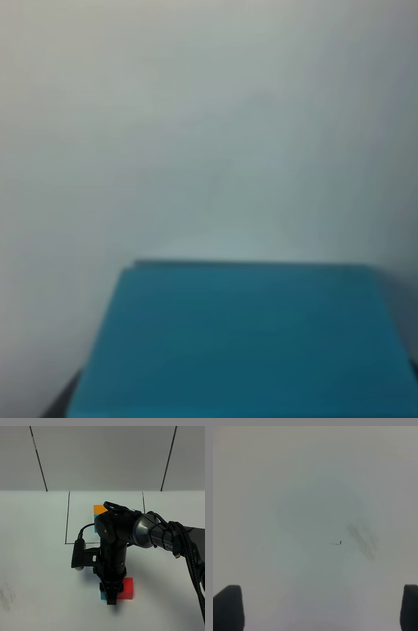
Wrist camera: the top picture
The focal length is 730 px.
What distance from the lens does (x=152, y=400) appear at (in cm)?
10.0

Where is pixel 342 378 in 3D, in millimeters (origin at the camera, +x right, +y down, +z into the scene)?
(19, 24, 104)

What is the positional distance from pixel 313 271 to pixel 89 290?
1.62 inches

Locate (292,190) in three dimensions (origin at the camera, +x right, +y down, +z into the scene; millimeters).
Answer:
(14, -3, 126)

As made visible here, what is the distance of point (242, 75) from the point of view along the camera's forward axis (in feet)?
0.39

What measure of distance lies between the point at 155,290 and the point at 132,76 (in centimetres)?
3.6

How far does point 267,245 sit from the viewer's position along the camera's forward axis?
5.12 inches

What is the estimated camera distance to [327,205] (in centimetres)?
12.7

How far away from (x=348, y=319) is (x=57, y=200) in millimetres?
54

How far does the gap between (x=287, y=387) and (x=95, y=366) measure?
28mm

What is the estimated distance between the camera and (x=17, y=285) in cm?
13.6

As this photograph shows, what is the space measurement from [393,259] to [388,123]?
0.080ft

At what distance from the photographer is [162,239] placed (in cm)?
13.1

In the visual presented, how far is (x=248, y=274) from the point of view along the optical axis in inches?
5.13

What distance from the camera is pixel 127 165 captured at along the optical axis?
0.13 meters

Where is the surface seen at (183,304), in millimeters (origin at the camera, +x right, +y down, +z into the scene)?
(-4, 16, 122)

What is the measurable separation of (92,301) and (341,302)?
0.05m

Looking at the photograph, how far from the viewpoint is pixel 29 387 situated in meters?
0.14
